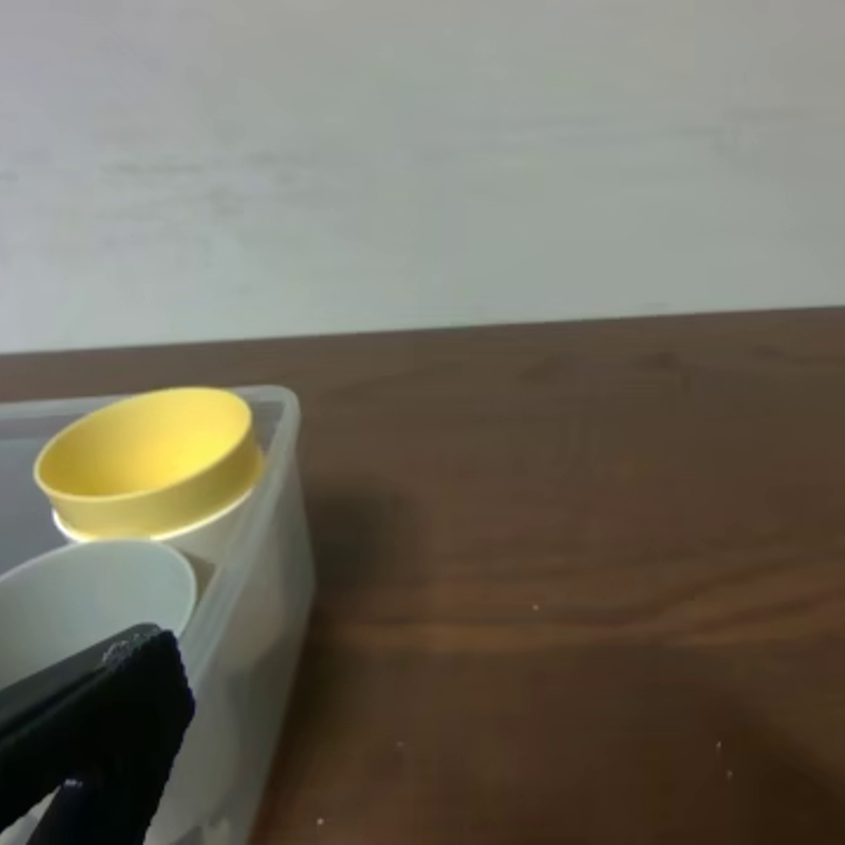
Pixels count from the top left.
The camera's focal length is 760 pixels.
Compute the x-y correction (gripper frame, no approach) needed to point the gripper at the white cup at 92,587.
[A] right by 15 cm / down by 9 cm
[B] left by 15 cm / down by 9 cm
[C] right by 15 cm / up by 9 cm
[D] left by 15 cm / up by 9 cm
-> [B] left by 15 cm / down by 9 cm
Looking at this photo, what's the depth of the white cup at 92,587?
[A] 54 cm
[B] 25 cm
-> [B] 25 cm
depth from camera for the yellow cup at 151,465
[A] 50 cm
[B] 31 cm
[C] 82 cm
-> [B] 31 cm
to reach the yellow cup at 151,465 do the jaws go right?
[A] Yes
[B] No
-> [B] No
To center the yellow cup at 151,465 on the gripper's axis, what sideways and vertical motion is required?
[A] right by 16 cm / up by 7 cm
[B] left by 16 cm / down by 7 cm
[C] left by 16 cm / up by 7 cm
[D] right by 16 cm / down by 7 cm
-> [B] left by 16 cm / down by 7 cm
